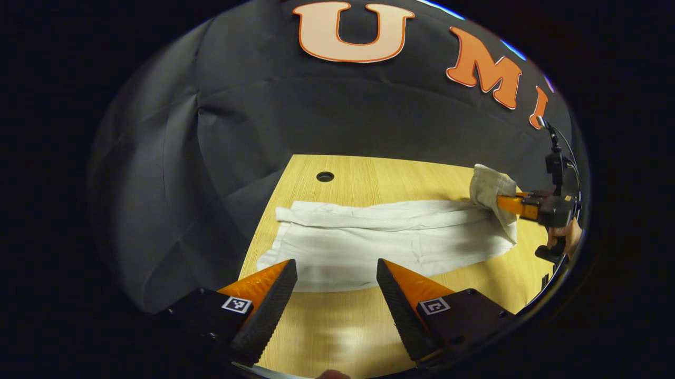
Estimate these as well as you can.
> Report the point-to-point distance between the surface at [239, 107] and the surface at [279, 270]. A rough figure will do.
59 centimeters.
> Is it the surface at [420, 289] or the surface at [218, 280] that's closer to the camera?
The surface at [420, 289].
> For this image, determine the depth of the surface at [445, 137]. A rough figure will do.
50 centimeters.
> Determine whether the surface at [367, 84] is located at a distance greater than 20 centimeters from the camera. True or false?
True.
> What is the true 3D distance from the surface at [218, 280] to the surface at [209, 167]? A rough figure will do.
62 centimeters.
